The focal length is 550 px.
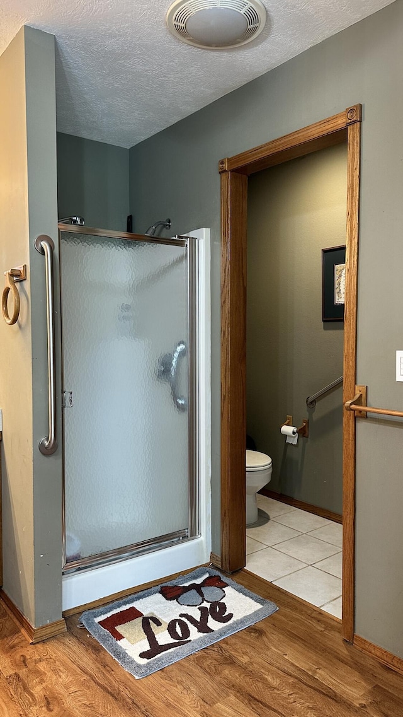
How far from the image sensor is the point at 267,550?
3.10m

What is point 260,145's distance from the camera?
2.49 m

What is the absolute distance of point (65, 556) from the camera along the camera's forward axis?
243cm

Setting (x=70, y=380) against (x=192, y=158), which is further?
(x=192, y=158)

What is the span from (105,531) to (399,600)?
1310mm

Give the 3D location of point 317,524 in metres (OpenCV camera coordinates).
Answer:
(0.74, 1.07, 3.49)

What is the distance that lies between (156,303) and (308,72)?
1209 millimetres

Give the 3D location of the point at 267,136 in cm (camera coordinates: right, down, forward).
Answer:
(30, -100, 246)

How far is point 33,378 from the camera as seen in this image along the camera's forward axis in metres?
2.15

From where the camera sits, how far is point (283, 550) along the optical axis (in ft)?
10.1

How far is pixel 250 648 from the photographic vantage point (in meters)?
2.15

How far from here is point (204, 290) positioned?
2822mm

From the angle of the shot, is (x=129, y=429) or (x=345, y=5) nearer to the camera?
(x=345, y=5)

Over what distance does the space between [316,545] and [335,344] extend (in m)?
1.24

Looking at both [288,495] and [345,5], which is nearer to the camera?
[345,5]

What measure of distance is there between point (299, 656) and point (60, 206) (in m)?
2.63

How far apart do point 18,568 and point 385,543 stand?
59.7 inches

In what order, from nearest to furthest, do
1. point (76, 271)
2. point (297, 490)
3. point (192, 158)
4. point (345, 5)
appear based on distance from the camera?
point (345, 5), point (76, 271), point (192, 158), point (297, 490)

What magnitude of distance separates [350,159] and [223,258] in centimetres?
82

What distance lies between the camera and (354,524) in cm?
214

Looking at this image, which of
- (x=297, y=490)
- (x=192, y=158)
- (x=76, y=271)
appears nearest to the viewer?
(x=76, y=271)

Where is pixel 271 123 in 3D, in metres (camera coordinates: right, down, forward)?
(0.31, -1.05, 2.44)

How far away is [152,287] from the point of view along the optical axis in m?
2.68
